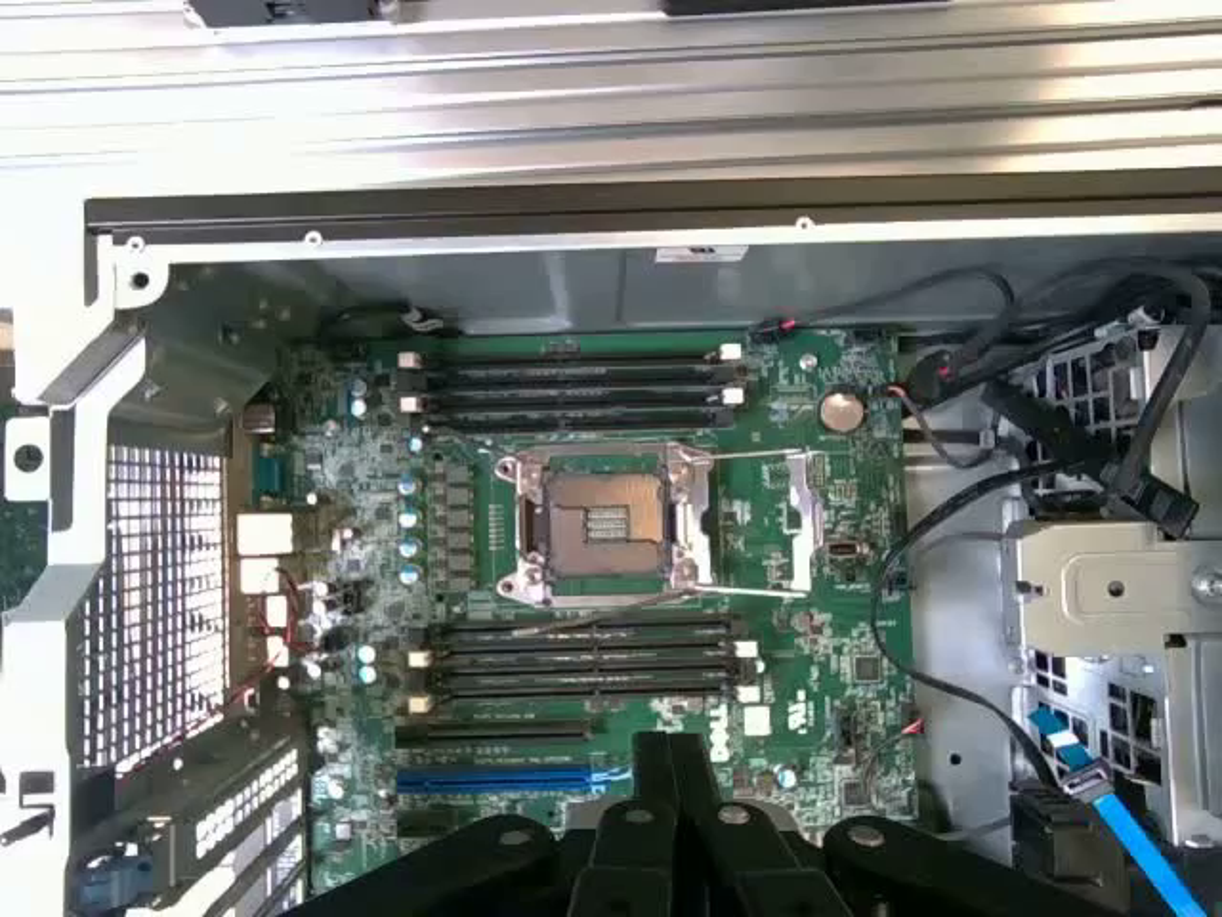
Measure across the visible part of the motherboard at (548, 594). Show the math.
Actual size ≈ 27.5 cm
Endpoints: (300, 620), (877, 562)
Size in the image = √((877 - 300)² + (620 - 562)²) = 580 px
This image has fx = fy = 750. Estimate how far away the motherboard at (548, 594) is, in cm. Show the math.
Distance from the camera = focal length · actual size / size in the image = 750 · 27.5 / 580 = 35.6 cm
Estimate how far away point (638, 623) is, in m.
0.351
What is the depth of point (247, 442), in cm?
34.0
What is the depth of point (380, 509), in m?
0.357
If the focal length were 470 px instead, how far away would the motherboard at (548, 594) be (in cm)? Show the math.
Distance from the camera = focal length · actual size / size in the image = 470 · 27.5 / 580 = 22.3 cm
